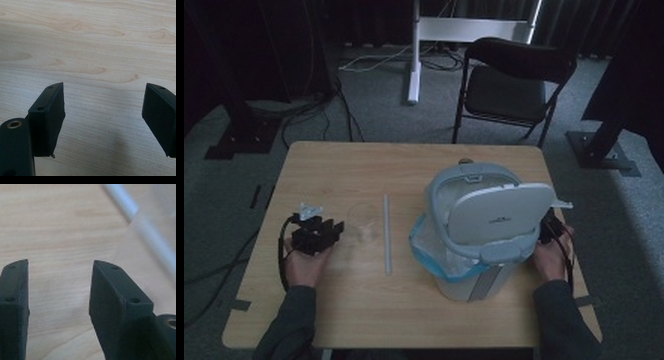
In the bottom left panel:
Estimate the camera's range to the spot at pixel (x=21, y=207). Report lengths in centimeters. 19.9 centimeters
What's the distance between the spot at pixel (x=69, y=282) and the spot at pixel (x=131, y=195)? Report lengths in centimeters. 11.8 centimeters
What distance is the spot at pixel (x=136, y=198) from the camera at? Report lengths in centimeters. 24.8 centimeters
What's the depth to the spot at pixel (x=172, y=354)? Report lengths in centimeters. 6.5 centimeters
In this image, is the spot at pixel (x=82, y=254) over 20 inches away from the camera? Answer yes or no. no
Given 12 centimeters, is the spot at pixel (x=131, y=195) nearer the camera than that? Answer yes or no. no
